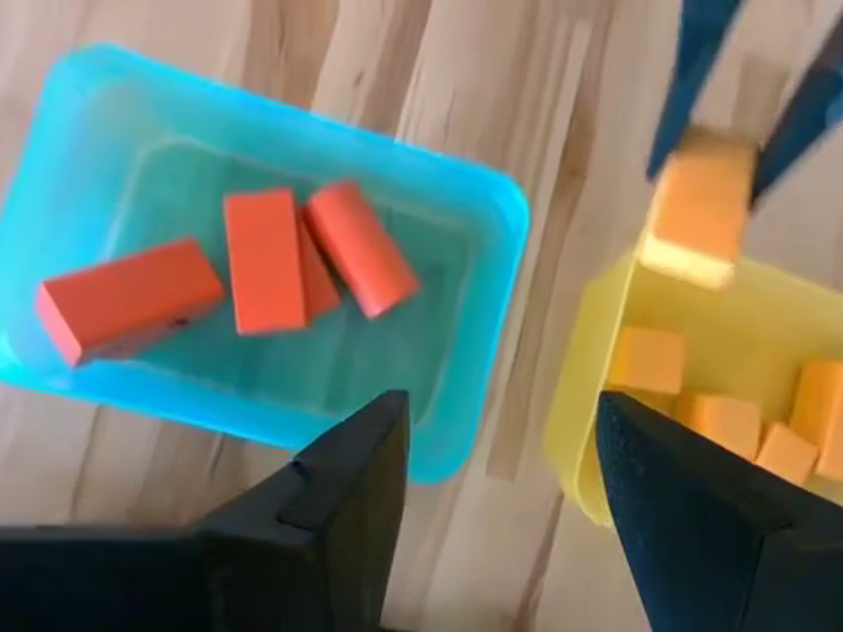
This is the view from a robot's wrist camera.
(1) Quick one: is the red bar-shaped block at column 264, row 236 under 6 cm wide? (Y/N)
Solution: Y
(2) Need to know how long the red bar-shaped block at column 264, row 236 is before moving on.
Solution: 6.2 cm
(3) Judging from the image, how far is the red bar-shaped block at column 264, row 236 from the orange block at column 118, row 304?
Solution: 6.3 cm
